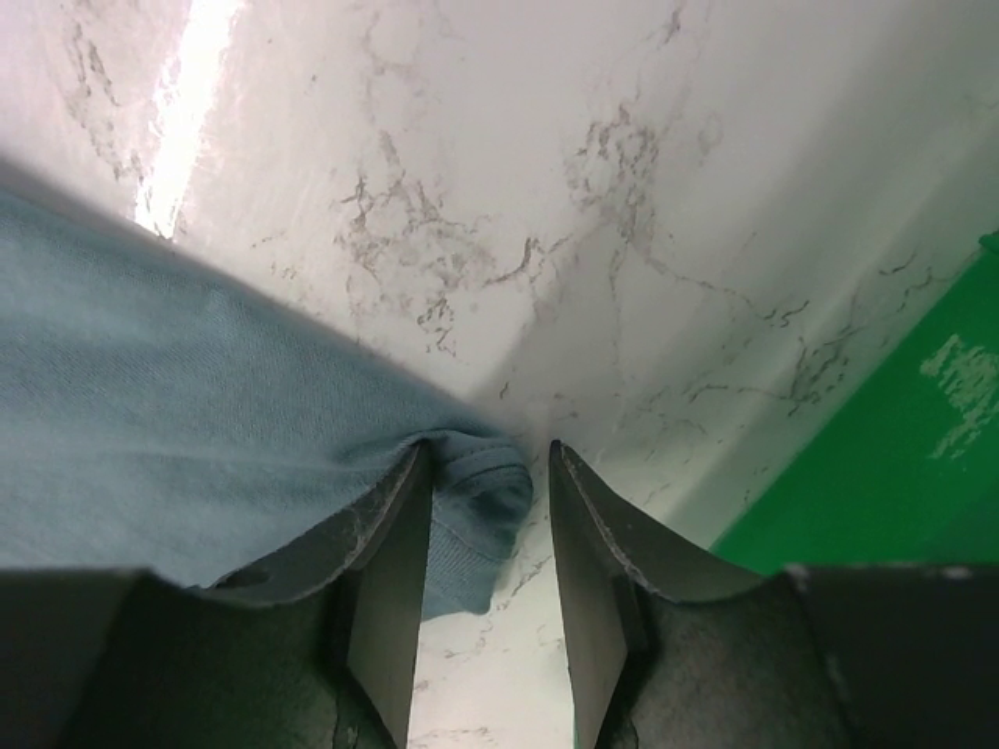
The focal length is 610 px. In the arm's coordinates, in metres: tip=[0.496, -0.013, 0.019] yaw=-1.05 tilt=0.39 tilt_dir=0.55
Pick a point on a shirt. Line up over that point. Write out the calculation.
Shirt: at (188, 390)
Going straight down, the gripper lands at: (488, 461)
Offset right in the picture ~ -0.070 m
Offset up in the picture ~ 0.019 m
Picture right, in the arm's axes = (cos(yaw), sin(yaw)) = (cos(-1.05), sin(-1.05)) = (0.498, -0.867)
Picture up, in the arm's axes = (-sin(yaw), cos(yaw)) = (0.867, 0.498)
Move = offset right * picture right + offset up * picture up = -0.070 * (0.498, -0.867) + 0.019 * (0.867, 0.498) = (-0.018, 0.070) m
Target = tip + move = (0.496, -0.013) + (-0.018, 0.070) = (0.478, 0.057) m
Distance to move = sqrt((-0.018)**2 + 0.070**2) = 0.072 m
Already lined up (within 0.02 m)? 0.072 >= 0.02, so no
